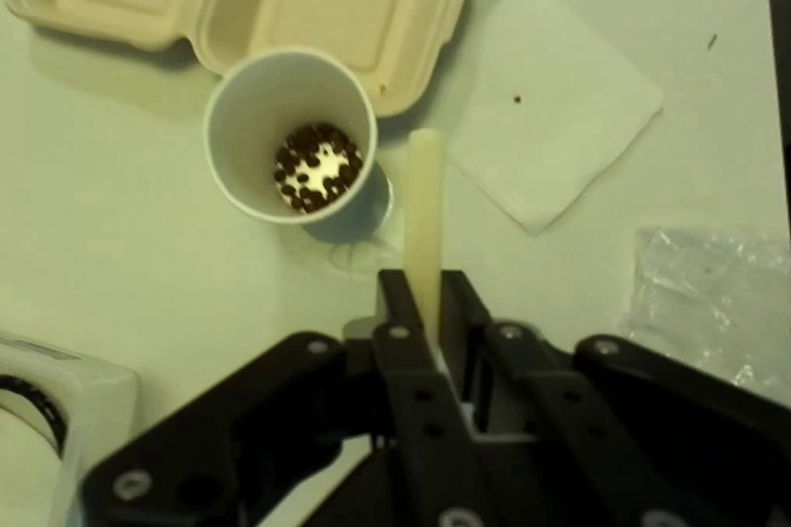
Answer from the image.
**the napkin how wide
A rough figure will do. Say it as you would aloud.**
Twelve centimetres

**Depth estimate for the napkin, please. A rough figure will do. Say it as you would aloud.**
Thirty-seven centimetres

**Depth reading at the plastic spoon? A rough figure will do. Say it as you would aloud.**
Seventeen centimetres

